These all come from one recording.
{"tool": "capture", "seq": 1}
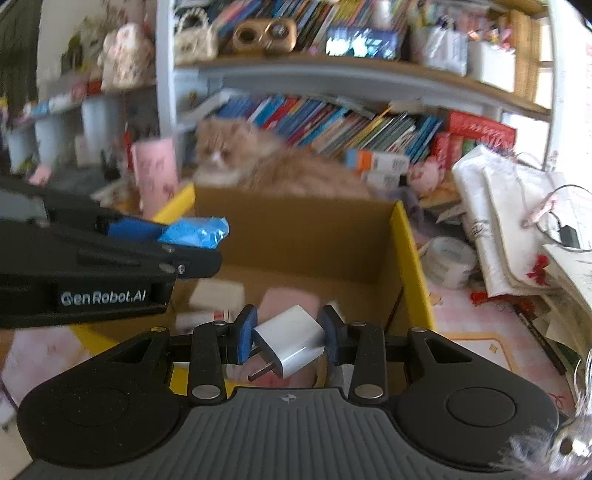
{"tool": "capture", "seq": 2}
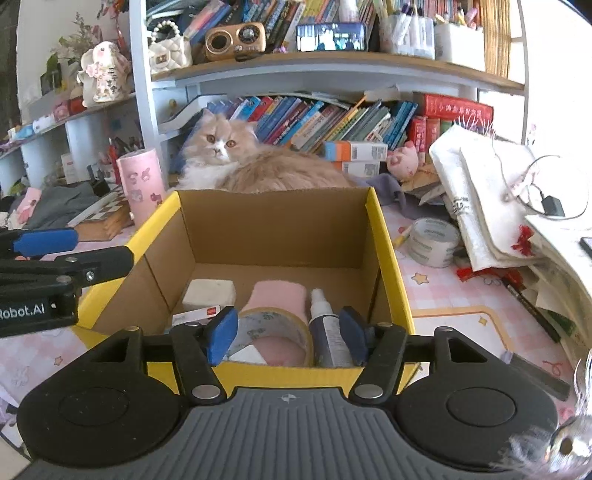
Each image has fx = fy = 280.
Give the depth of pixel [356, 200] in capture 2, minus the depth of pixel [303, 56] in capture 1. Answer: -0.174 meters
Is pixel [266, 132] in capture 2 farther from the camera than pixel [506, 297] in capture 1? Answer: yes
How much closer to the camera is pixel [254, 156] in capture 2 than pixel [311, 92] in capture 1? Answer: 0.227 meters
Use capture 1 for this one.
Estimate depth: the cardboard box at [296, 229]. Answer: 0.311 meters
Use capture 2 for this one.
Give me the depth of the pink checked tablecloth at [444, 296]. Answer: 0.319 meters
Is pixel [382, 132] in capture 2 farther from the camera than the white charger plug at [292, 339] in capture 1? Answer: yes
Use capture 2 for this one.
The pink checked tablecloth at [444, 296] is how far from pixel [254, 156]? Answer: 0.385 meters
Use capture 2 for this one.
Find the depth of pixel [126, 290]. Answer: 0.227 meters
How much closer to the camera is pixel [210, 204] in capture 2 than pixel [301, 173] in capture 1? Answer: 0.091 meters
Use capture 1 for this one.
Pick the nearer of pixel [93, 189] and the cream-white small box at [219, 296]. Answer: the cream-white small box at [219, 296]
